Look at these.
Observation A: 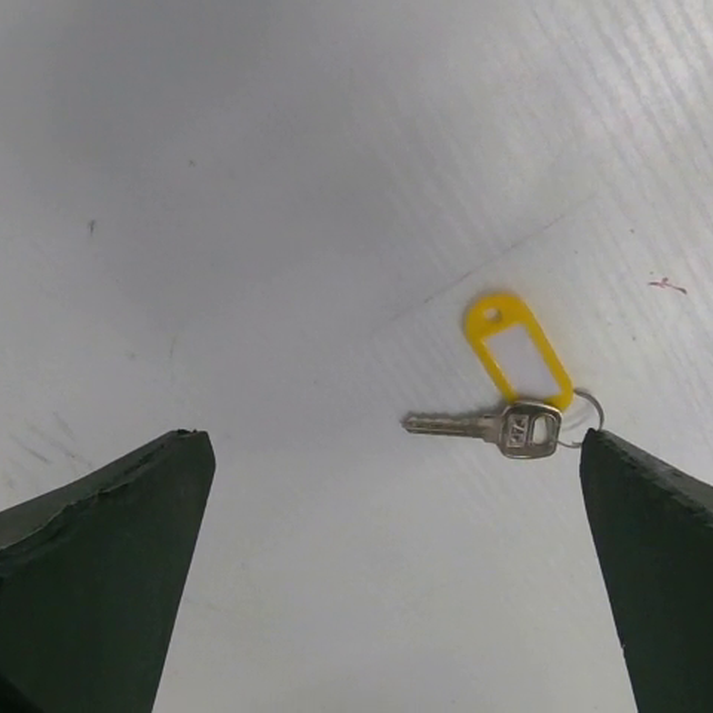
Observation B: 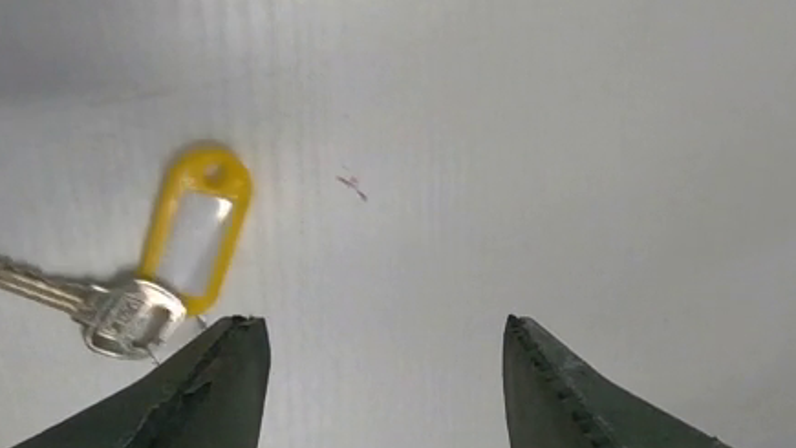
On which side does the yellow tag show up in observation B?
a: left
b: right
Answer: a: left
